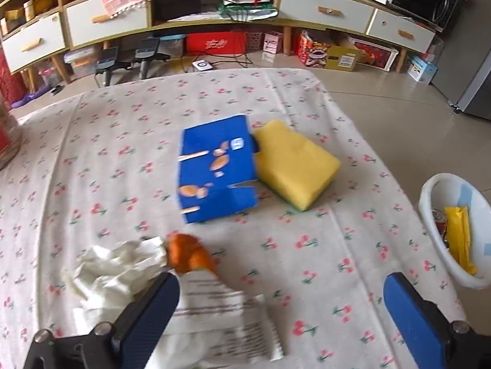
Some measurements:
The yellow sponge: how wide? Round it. The yellow sponge: about 9 centimeters.
